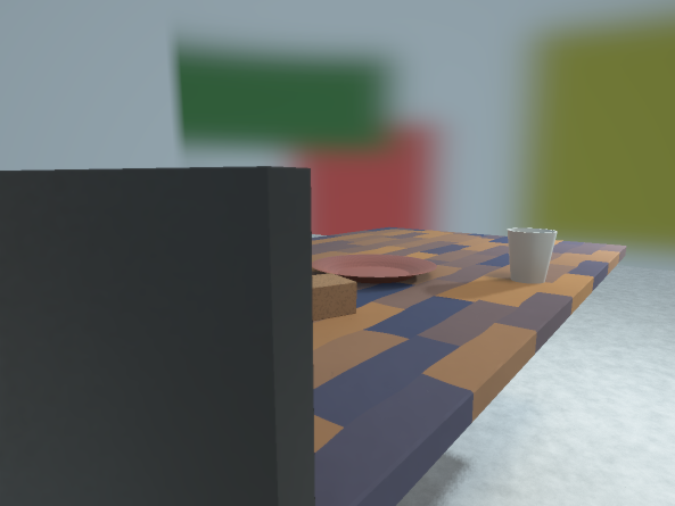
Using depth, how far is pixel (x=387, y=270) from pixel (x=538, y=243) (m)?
0.26 m.
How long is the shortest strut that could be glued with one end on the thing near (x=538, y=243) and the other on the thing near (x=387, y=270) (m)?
0.12 m.
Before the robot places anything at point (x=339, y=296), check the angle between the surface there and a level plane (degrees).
90 degrees.
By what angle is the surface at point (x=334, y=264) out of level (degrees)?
20 degrees.
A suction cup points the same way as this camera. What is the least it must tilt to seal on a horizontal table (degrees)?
81 degrees.
